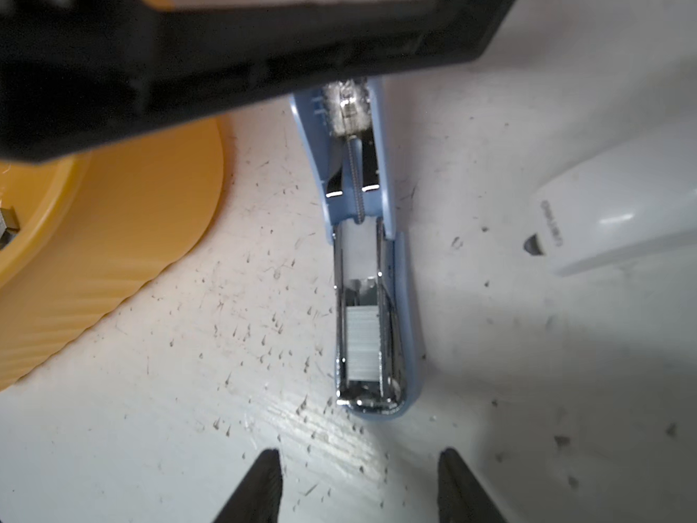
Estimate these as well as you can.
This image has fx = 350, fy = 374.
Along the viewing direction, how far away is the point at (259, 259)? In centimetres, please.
Approx. 14.9 centimetres.
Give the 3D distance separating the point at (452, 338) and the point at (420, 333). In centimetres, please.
Approx. 1.1 centimetres.
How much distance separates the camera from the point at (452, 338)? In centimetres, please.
Approx. 11.2 centimetres.
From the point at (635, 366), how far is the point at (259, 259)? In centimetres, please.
Approx. 12.9 centimetres.
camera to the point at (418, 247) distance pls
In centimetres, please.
Approx. 12.0 centimetres.
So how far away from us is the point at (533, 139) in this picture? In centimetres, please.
Approx. 10.9 centimetres.
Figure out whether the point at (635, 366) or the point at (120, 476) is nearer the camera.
The point at (635, 366).
